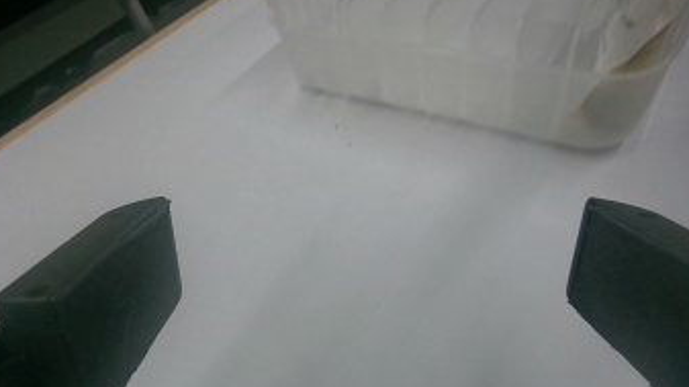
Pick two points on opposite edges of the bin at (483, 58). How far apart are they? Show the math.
Physical size ≈ 20.9 cm
Edge pixels: (295, 68), (667, 68)
Size in pixels = 667 - 295 = 372 px
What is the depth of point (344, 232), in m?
0.22
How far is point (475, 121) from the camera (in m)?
0.24
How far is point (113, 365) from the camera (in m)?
0.07
